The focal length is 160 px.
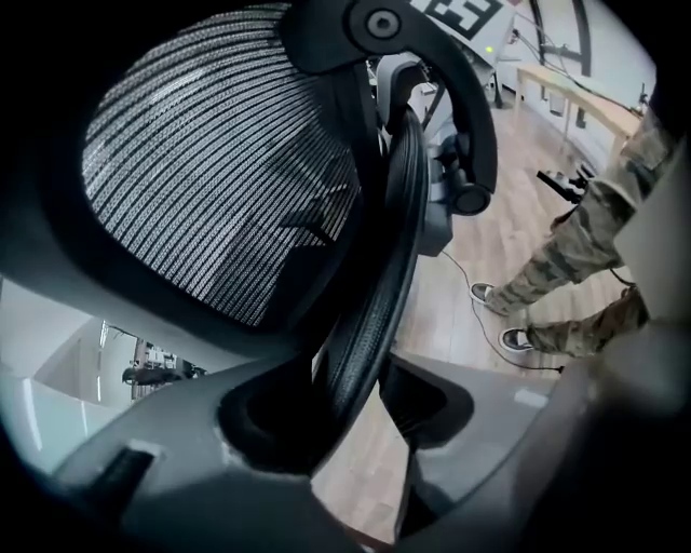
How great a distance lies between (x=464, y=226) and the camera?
92.3 cm

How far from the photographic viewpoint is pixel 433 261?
37.10 inches

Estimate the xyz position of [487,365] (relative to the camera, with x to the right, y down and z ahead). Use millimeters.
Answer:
(693, 444, 589)

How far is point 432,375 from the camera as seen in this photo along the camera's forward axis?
0.178ft

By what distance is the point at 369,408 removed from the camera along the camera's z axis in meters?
0.759

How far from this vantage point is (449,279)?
854mm

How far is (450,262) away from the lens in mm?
885

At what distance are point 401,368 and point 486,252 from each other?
1.113 meters

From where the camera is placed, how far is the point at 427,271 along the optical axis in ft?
3.085

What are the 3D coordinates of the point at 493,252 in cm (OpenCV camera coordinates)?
(88.5, -13.9, 77.4)

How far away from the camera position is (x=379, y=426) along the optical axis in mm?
692

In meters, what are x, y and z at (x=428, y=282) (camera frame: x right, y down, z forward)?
(0.490, 0.043, 0.913)

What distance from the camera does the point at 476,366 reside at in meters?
0.612
